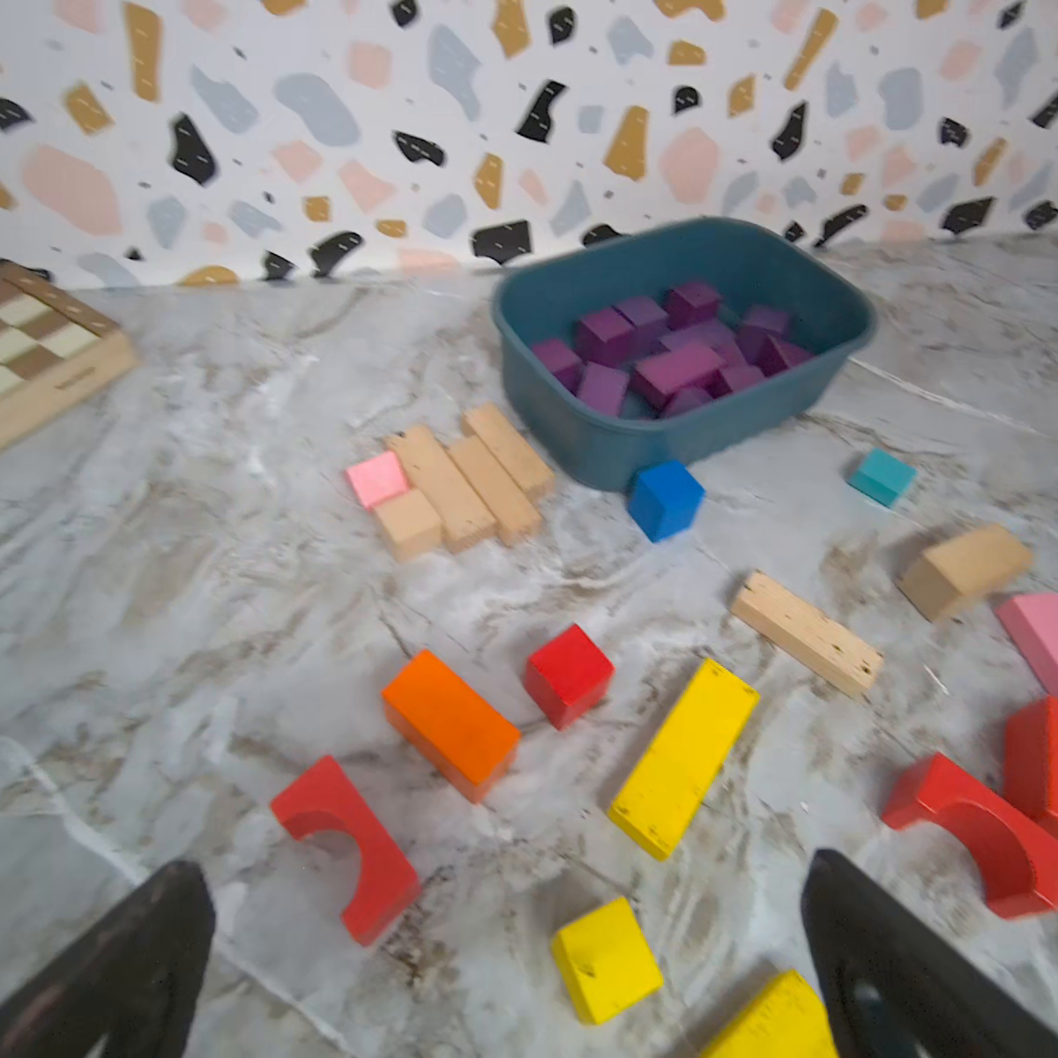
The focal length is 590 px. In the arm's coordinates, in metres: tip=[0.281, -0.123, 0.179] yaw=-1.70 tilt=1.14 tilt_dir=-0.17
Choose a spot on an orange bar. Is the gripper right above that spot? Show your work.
Orange bar: pixel (443, 718)
Going straight down, the gripper lands at: (473, 978)
Error right in the image ~ -0.016 m
Error up in the image ~ 0.083 m
Image right, in the arm's axes = (cos(yaw), sin(yaw)) = (cos(-1.70), sin(-1.70)) = (-0.129, -0.992)
Image up, in the arm's axes = (-sin(yaw), cos(yaw)) = (0.992, -0.129)
Move = error right * image right + error up * image up = -0.016 * (-0.129, -0.992) + 0.083 * (0.992, -0.129) = (0.084, 0.005) m
Target = tip + move = (0.281, -0.123) + (0.084, 0.005) = (0.365, -0.118) m
Distance to move = sqrt(0.084**2 + 0.005**2) = 0.084 m
Lined up (within 0.02 m)? 0.084 >= 0.02, so no
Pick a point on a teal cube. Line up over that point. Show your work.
Teal cube: pixel (884, 475)
Going straight down, the gripper lands at: (473, 978)
Error right in the image ~ 0.251 m
Error up in the image ~ 0.244 m
Image right, in the arm's axes = (cos(yaw), sin(yaw)) = (cos(-1.70), sin(-1.70)) = (-0.129, -0.992)
Image up, in the arm's axes = (-sin(yaw), cos(yaw)) = (0.992, -0.129)
Move = error right * image right + error up * image up = 0.251 * (-0.129, -0.992) + 0.244 * (0.992, -0.129) = (0.210, -0.280) m
Target = tip + move = (0.281, -0.123) + (0.210, -0.280) = (0.491, -0.403) m
Distance to move = sqrt(0.210**2 + (-0.280)**2) = 0.350 m
Lined up to begin with (within 0.02 m)? 0.350 >= 0.02, so no
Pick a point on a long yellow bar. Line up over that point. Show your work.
Long yellow bar: pixel (655, 806)
Going straight down, the gripper lands at: (473, 978)
Error right in the image ~ 0.074 m
Error up in the image ~ 0.055 m
Image right, in the arm's axes = (cos(yaw), sin(yaw)) = (cos(-1.70), sin(-1.70)) = (-0.129, -0.992)
Image up, in the arm's axes = (-sin(yaw), cos(yaw)) = (0.992, -0.129)
Move = error right * image right + error up * image up = 0.074 * (-0.129, -0.992) + 0.055 * (0.992, -0.129) = (0.045, -0.081) m
Target = tip + move = (0.281, -0.123) + (0.045, -0.081) = (0.326, -0.204) m
Distance to move = sqrt(0.045**2 + (-0.081)**2) = 0.093 m
Lined up to begin with (within 0.02 m)? 0.093 >= 0.02, so no
